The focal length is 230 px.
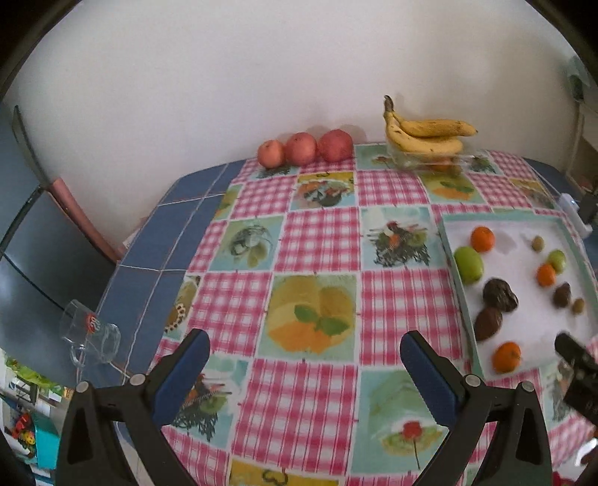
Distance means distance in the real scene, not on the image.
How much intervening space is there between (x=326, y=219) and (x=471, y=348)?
0.934ft

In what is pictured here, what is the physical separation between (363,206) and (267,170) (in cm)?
28.0

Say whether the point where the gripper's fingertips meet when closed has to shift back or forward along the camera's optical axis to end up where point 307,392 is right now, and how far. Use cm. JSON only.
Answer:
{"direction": "forward", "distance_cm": 9.0}

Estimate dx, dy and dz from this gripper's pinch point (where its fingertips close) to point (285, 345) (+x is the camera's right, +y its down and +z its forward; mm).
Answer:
(-21, 63, 131)

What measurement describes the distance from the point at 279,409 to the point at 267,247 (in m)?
0.24

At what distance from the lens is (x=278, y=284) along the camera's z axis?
317 mm

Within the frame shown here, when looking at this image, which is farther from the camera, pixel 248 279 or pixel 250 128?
pixel 250 128

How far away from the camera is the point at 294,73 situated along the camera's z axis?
0.40 meters

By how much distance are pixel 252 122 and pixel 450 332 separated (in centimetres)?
62.1

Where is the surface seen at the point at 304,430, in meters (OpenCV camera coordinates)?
(0.002, 0.171, 0.190)

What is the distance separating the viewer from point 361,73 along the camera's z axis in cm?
37.3

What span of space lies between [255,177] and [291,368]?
1.409 feet

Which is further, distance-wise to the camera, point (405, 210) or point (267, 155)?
point (267, 155)

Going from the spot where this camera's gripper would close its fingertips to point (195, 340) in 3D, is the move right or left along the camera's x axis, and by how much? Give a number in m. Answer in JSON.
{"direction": "left", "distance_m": 0.047}

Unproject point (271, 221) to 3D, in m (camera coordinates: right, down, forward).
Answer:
(-0.056, -0.074, 0.400)

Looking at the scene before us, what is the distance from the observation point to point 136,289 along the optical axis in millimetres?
386

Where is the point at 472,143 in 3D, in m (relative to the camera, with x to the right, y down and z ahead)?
(0.444, -0.314, 0.417)

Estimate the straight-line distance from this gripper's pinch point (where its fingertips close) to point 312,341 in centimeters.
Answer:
14.0

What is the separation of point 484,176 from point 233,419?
24.10 inches

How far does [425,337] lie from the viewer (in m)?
0.23

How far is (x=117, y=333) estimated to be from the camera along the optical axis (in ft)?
1.08

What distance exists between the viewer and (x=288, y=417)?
203 mm

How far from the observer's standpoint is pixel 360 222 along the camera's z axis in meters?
0.35

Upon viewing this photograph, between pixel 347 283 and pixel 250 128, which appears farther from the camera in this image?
pixel 250 128

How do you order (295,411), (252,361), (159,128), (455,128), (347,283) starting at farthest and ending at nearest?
(159,128) → (455,128) → (347,283) → (252,361) → (295,411)

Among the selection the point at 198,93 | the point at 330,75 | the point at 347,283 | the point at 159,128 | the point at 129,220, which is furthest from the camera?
the point at 129,220

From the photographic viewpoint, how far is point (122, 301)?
14.88 inches
